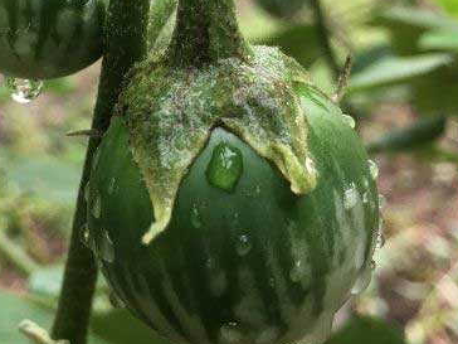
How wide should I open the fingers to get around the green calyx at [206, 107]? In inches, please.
1.1
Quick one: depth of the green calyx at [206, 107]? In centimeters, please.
24.1
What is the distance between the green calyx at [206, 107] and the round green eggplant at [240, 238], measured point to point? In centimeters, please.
2.3
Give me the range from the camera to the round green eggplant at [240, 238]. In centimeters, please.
23.2
